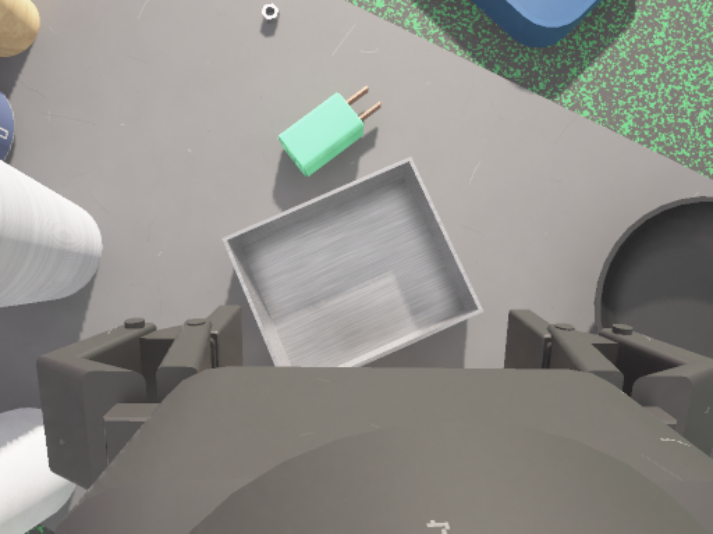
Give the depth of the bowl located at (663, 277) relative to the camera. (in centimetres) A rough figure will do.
Approximately 26 cm

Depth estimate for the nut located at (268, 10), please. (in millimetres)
Approximately 279 mm

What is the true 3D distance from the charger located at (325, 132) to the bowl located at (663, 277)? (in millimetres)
Approximately 218 mm

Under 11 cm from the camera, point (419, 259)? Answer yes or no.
No

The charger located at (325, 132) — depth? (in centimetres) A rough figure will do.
Approximately 26 cm

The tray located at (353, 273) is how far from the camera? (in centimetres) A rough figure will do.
Approximately 26 cm

